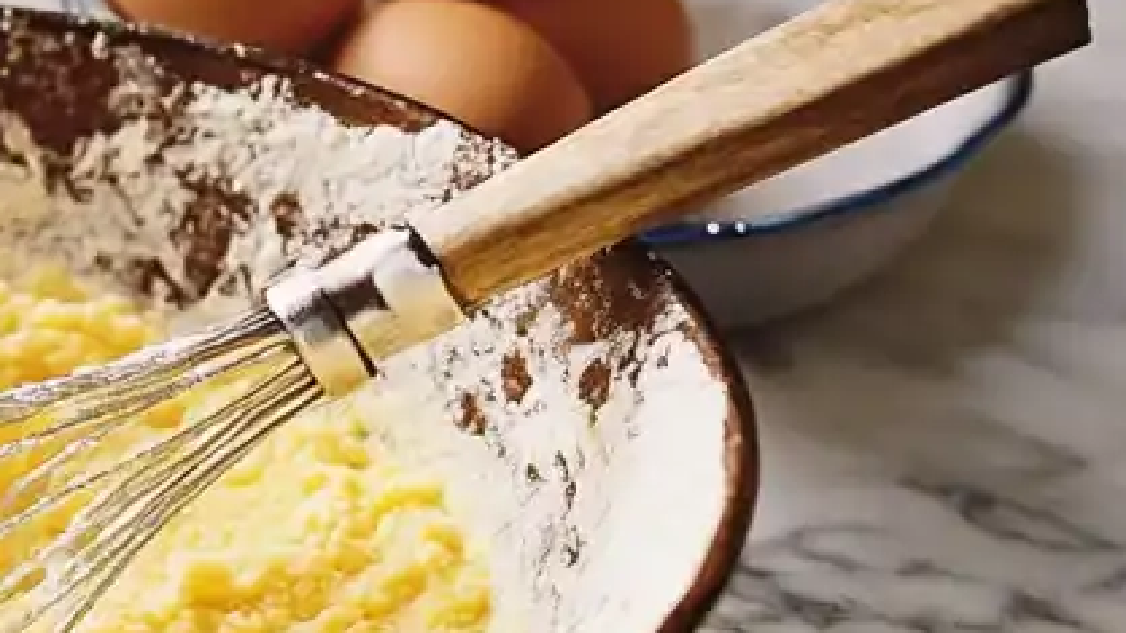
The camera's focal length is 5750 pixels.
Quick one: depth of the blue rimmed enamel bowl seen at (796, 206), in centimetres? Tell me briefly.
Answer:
108.4 centimeters or so.
